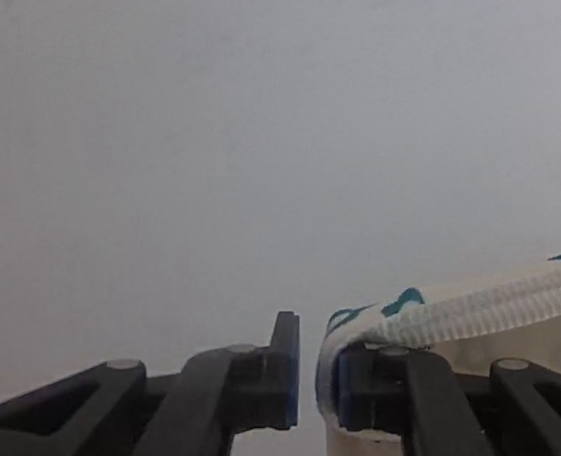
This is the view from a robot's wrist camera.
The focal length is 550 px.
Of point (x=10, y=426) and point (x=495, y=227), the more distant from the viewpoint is point (x=495, y=227).
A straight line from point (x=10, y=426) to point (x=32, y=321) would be 800 millimeters long.
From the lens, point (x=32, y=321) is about 788 millimeters away.
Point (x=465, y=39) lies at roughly 663 millimeters from the camera.
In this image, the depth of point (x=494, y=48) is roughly 660 millimeters.
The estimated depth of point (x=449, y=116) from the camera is 681 millimeters.
